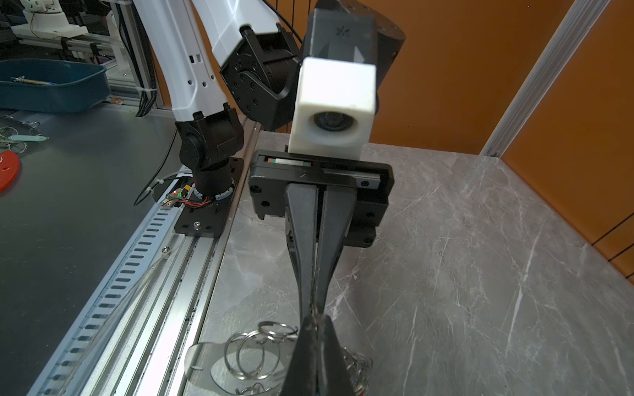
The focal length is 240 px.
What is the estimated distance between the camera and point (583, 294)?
400mm

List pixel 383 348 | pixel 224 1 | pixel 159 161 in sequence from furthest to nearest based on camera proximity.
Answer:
pixel 159 161
pixel 383 348
pixel 224 1

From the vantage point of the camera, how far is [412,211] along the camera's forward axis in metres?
0.485

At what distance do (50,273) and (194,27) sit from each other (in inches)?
13.50

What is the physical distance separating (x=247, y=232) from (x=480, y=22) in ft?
2.275

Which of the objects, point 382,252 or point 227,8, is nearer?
point 227,8

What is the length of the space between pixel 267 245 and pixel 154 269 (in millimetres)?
153

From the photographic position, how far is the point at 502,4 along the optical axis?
1.770 ft

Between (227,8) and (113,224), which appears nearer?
(227,8)

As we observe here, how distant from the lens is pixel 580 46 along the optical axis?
21.97 inches

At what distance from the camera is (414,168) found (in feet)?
1.989

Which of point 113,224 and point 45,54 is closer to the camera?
point 113,224

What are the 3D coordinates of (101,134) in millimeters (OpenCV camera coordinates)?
(-470, -130, 517)

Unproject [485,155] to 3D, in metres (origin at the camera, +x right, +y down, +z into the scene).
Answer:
(0.553, -0.133, 0.783)

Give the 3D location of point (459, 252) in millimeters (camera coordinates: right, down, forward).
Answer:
(251, 90, 425)

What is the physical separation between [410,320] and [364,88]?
323mm

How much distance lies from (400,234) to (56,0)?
1.360 metres

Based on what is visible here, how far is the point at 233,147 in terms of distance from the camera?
1.213 feet

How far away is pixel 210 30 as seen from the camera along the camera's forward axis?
9.25 inches

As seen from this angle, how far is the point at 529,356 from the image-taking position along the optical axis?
0.316 meters

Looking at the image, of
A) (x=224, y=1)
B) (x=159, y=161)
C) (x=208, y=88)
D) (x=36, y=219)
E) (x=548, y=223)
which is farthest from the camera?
(x=548, y=223)

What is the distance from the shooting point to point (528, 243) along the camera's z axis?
469 millimetres

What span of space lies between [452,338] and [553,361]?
0.433 feet
